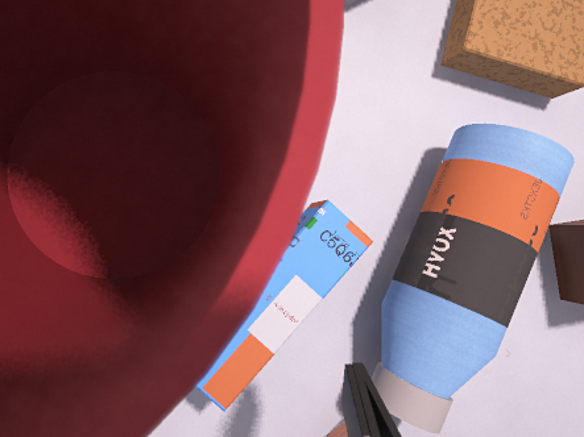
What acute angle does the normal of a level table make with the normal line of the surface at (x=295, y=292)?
0 deg

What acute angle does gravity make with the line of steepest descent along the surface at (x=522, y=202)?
88 deg

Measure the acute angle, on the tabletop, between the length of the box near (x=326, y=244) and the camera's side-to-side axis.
48 deg

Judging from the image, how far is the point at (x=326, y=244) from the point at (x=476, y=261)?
5.3 centimeters

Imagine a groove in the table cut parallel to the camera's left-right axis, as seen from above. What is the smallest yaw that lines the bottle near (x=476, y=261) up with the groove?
66 deg

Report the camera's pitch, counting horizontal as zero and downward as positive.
80 deg

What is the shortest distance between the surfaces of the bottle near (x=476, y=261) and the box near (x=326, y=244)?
1.7 centimeters

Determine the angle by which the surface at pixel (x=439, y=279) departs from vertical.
48 deg

